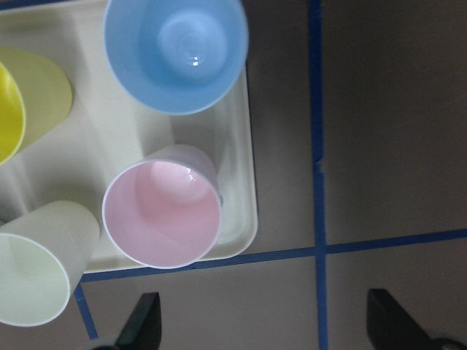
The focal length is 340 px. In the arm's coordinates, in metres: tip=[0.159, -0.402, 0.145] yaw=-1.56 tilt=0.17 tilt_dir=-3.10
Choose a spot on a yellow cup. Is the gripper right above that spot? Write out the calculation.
Yellow cup: at (30, 102)
Going straight down, the gripper lands at: (249, 195)
Gap right in the image ≈ -0.130 m
Gap up in the image ≈ 0.089 m
Image right, in the arm's axes = (cos(yaw), sin(yaw)) = (cos(-1.56), sin(-1.56)) = (0.011, -1.000)
Image up, in the arm's axes = (-sin(yaw), cos(yaw)) = (1.000, 0.011)
Move = gap right × image right + gap up × image up = -0.130 × (0.011, -1.000) + 0.089 × (1.000, 0.011) = (0.088, 0.131) m
New position = tip + move = (0.159, -0.402) + (0.088, 0.131) = (0.247, -0.271) m
Length of the move = √(0.088² + 0.131²) = 0.158 m
Lined up (within 0.02 m)? 0.158 ≥ 0.02, so no
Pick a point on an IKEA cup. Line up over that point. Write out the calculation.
IKEA cup: at (161, 211)
Going straight down, the gripper lands at: (249, 195)
Gap right in the image ≈ -0.074 m
Gap up in the image ≈ -0.006 m
Image right, in the arm's axes = (cos(yaw), sin(yaw)) = (cos(-1.56), sin(-1.56)) = (0.011, -1.000)
Image up, in the arm's axes = (-sin(yaw), cos(yaw)) = (1.000, 0.011)
Move = gap right × image right + gap up × image up = -0.074 × (0.011, -1.000) + (-0.006) × (1.000, 0.011) = (-0.007, 0.074) m
New position = tip + move = (0.159, -0.402) + (-0.007, 0.074) = (0.152, -0.328) m
Length of the move = √((-0.007)² + 0.074²) = 0.074 m
Lined up to begin with (within 0.02 m)? 0.074 ≥ 0.02, so no
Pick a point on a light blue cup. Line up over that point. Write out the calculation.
Light blue cup: at (175, 51)
Going straight down, the gripper lands at: (249, 195)
Gap right in the image ≈ -0.053 m
Gap up in the image ≈ 0.120 m
Image right, in the arm's axes = (cos(yaw), sin(yaw)) = (cos(-1.56), sin(-1.56)) = (0.011, -1.000)
Image up, in the arm's axes = (-sin(yaw), cos(yaw)) = (1.000, 0.011)
Move = gap right × image right + gap up × image up = -0.053 × (0.011, -1.000) + 0.120 × (1.000, 0.011) = (0.119, 0.054) m
New position = tip + move = (0.159, -0.402) + (0.119, 0.054) = (0.278, -0.348) m
Length of the move = √(0.119² + 0.054²) = 0.131 m
Lined up to begin with (within 0.02 m)? 0.131 ≥ 0.02, so no
